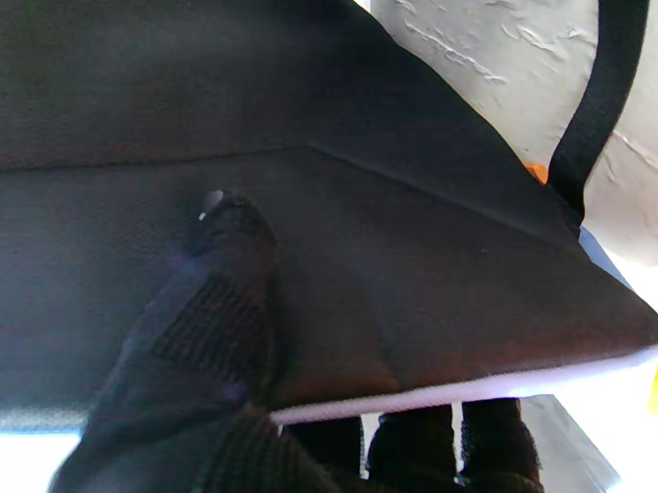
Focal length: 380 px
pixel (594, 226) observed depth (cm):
19.2
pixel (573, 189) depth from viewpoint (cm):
18.6
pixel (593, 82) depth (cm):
15.3
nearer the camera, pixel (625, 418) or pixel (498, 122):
pixel (498, 122)
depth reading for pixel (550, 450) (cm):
36.2
